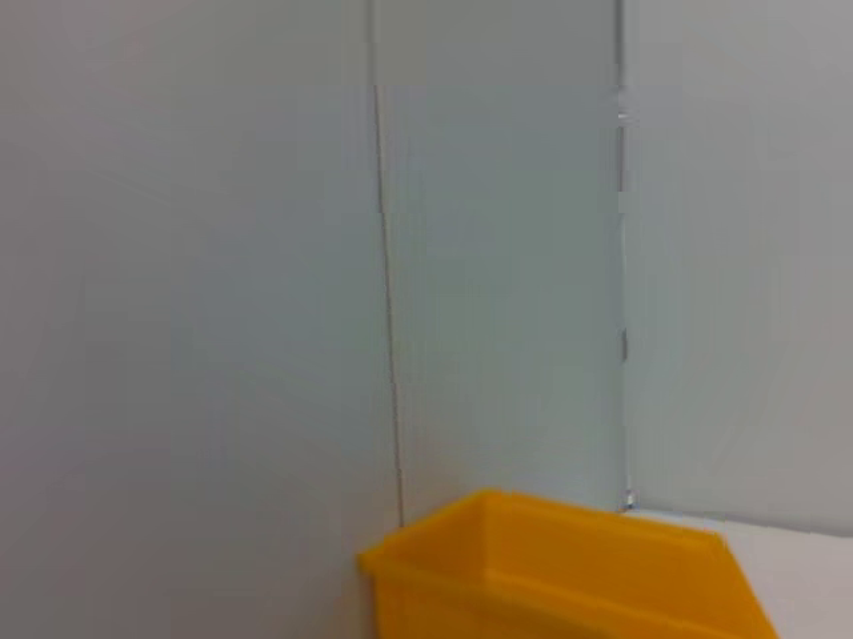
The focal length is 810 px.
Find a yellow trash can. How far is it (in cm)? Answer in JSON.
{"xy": [560, 566], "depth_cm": 57.0}
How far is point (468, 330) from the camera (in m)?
0.621
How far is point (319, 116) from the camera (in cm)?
48.2
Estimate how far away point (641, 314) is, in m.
0.853
